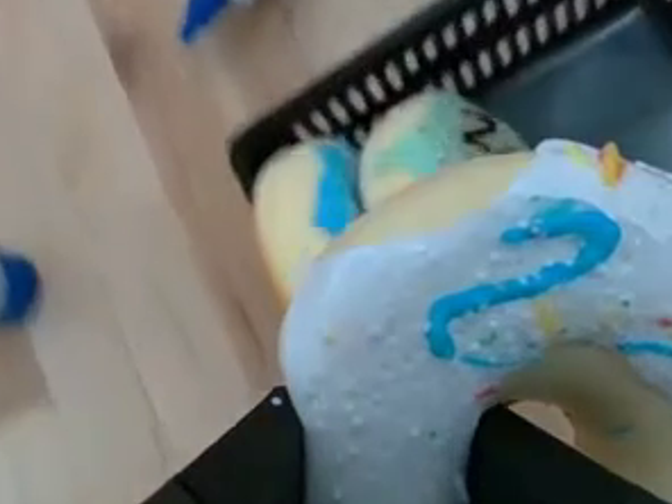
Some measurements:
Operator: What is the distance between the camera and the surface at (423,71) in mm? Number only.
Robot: 235
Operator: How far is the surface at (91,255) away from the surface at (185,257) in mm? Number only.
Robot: 46
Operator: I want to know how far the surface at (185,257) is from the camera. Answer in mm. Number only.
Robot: 298
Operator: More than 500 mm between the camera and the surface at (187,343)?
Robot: No
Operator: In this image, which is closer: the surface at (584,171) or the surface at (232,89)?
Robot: surface at (584,171)
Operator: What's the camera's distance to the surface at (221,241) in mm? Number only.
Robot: 293
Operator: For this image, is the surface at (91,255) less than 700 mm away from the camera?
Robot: Yes
